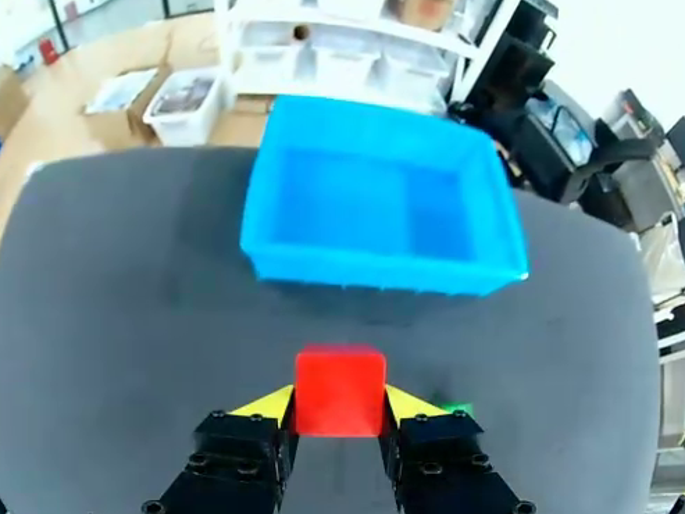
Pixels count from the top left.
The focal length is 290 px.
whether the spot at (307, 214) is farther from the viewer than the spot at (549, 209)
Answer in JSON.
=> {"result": false}
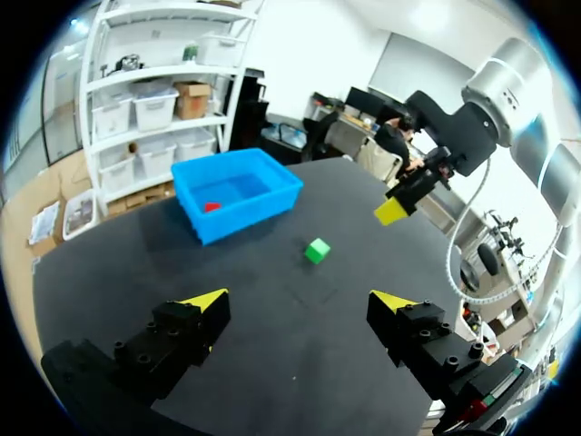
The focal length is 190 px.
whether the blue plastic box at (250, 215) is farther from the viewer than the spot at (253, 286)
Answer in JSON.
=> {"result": true}
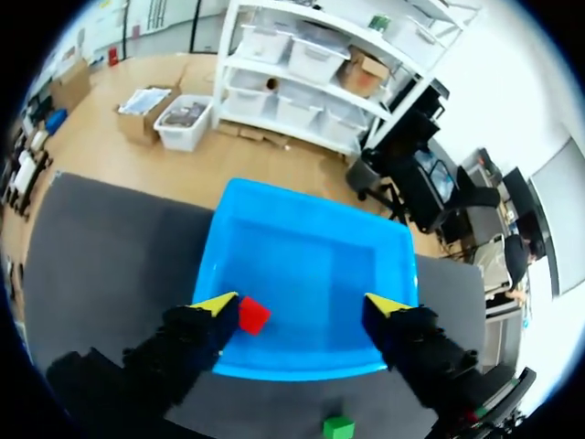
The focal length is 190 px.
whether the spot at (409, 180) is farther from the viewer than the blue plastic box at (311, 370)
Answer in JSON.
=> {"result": true}
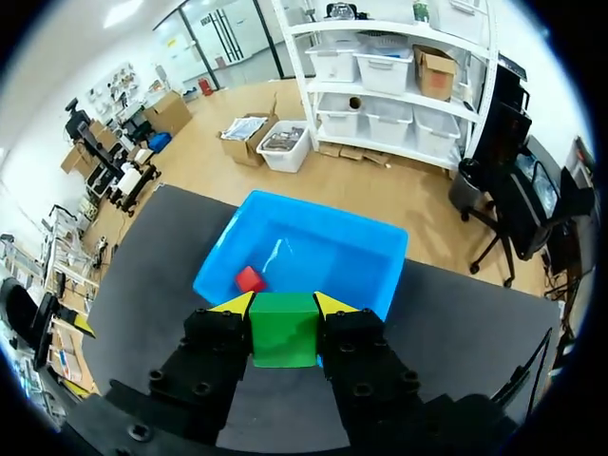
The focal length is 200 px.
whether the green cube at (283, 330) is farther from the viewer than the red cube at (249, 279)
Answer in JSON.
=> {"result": false}
